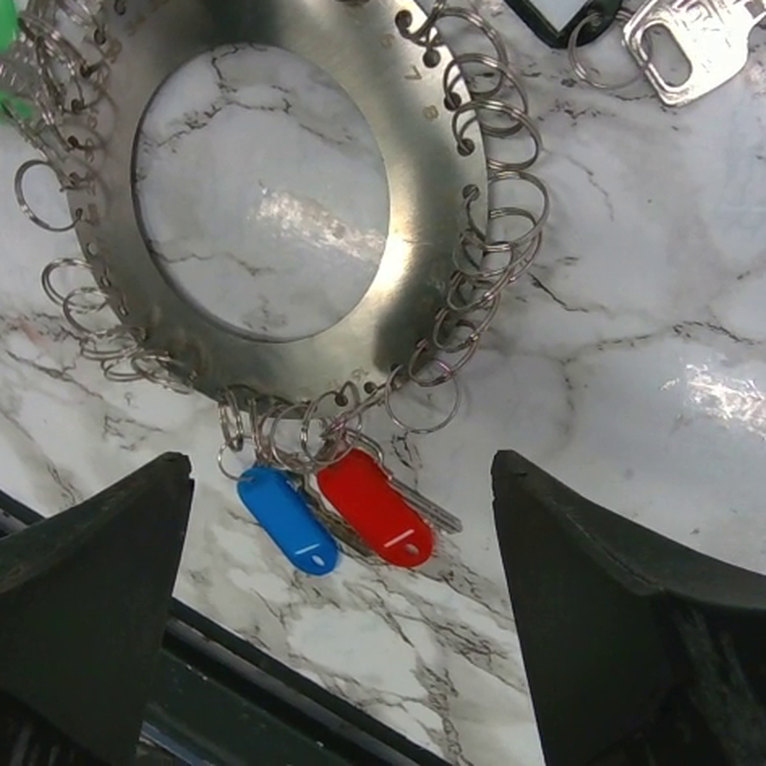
Sharing only one half of the picture, right or left, which half would mostly leave out the silver key seen at (710, 21)?
Answer:
Left
Sorting objects by depth in ascending order, with depth measured from the camera, which comes first, the silver key seen at (710, 21) or the red key seen at (353, 483)?
Answer:
The silver key
Suppose something hits the silver key seen at (710, 21) on the side opposite the red key seen at (353, 483). Does the silver key seen at (710, 21) move left or right in the image?
Answer:
Left
If the two objects were slid sideways until they lined up along the camera's line of sight, which would be blocked from view, the silver key seen at (710, 21) or the blue key seen at (268, 494)?
Answer:
The blue key
